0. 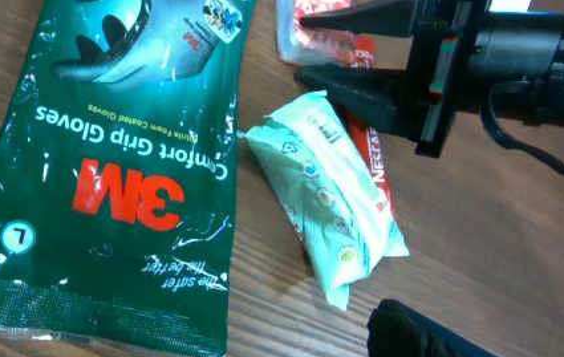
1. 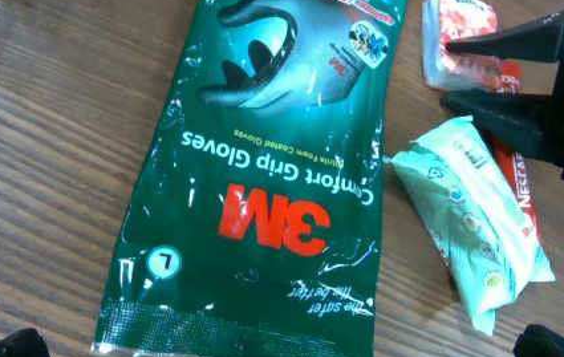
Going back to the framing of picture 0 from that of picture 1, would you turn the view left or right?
right
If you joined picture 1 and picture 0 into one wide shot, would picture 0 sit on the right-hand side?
yes
